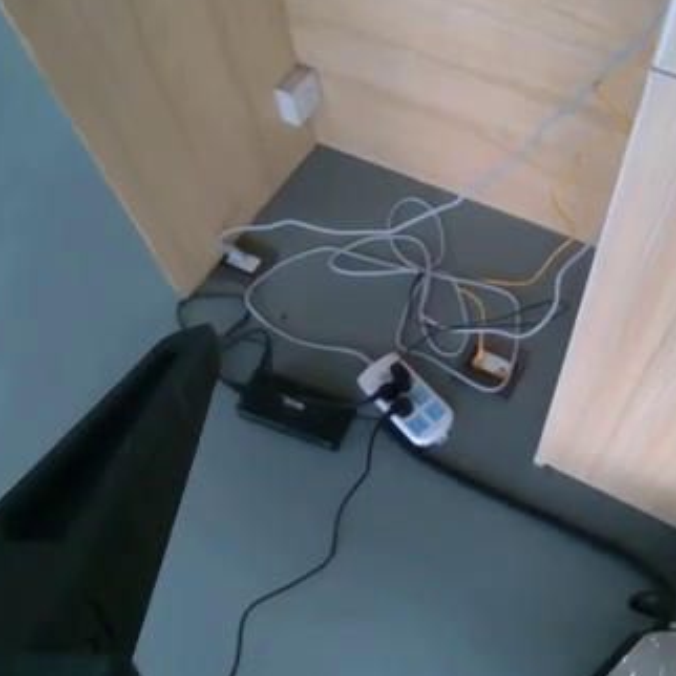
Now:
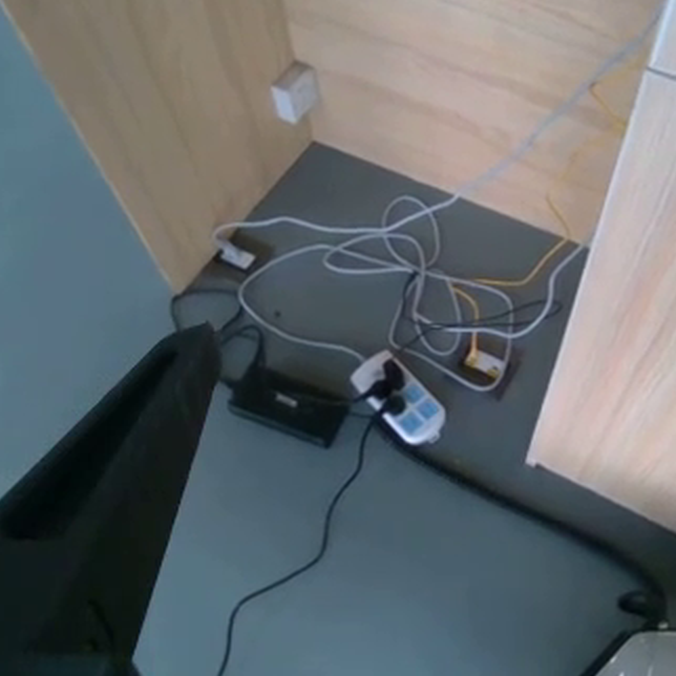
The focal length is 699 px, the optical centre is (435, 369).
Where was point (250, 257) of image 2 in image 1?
[256, 260]
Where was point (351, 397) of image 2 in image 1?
[359, 400]
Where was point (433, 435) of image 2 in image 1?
[441, 437]
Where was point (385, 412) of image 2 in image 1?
[392, 414]
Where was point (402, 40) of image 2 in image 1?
[404, 42]
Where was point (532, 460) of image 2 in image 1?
[540, 461]
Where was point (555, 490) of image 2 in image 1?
[563, 490]
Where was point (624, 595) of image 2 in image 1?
[635, 595]
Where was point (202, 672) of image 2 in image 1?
[213, 675]
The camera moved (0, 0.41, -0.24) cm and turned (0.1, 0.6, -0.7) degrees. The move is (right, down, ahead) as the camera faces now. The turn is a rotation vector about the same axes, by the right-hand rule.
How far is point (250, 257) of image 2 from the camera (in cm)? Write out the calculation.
In image 1: (256, 260)
Lens distortion: small
With the camera's turn undone = (256, 260) rotated by (-0.1, -0.6, 0.7) degrees = (250, 259)
Shift in y = 259 − 257 = 2 px, too small to triangulate
Estimated depth ≈ 122.9 cm
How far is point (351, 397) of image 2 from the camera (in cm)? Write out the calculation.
In image 1: (359, 400)
Lens distortion: small
With the camera's turn undone = (359, 400) rotated by (-0.1, -0.6, 0.7) degrees = (351, 400)
Shift in y = 400 − 397 = 3 px, too small to triangulate
Estimated depth ≈ 112.9 cm
